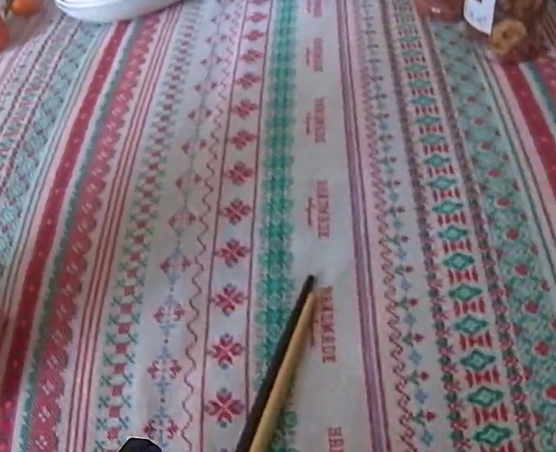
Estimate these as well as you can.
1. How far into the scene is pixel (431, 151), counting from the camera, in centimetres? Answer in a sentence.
Seen from the camera, pixel (431, 151) lies at a depth of 31.1 centimetres.
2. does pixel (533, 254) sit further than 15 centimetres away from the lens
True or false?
true
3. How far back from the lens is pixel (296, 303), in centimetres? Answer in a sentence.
Pixel (296, 303) is at a depth of 26.1 centimetres.
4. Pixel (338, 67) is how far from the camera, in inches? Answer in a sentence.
Pixel (338, 67) appears at a camera distance of 14.6 inches.
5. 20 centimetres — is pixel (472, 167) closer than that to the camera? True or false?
false
